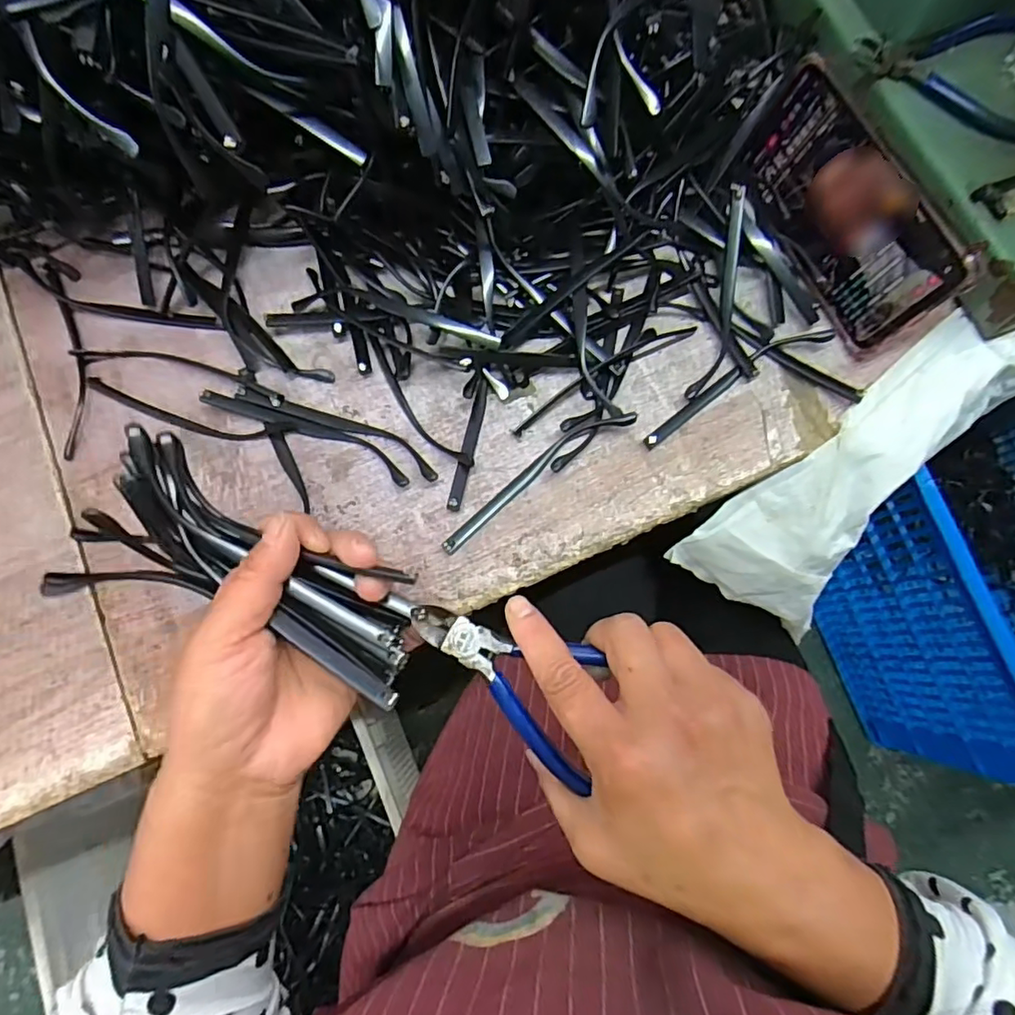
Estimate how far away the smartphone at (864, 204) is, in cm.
35.4
